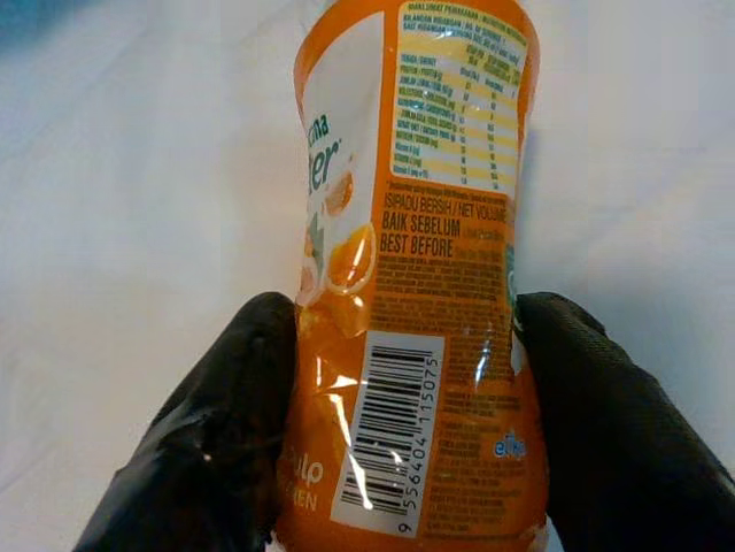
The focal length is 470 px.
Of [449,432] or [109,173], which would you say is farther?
[109,173]

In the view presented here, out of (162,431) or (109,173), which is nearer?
(162,431)

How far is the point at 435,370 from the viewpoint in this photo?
0.235 ft

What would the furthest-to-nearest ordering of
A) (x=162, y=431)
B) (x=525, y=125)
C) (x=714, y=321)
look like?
1. (x=714, y=321)
2. (x=525, y=125)
3. (x=162, y=431)

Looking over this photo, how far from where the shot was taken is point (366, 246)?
76 mm

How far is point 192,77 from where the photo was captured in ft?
0.48

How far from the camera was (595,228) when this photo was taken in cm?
12.2

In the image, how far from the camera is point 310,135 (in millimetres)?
95

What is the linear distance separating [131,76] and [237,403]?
12.9 centimetres

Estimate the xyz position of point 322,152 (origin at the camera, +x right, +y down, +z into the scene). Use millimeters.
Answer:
(-8, -23, 88)

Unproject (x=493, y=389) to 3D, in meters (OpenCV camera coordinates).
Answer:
(0.020, 0.018, 0.073)

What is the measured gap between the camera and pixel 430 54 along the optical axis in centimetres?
8.1

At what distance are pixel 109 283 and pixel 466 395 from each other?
0.11 m

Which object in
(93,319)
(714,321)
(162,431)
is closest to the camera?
(162,431)

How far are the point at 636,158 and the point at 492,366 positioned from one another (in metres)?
0.08

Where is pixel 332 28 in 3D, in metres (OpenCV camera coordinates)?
(-0.006, -0.046, 0.087)

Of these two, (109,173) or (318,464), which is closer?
(318,464)

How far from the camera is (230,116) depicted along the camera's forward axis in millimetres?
141

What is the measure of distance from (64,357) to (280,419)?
0.09 m

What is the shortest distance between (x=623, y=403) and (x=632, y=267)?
0.07 m

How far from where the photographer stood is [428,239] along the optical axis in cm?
7.5

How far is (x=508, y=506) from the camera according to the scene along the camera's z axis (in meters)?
0.07
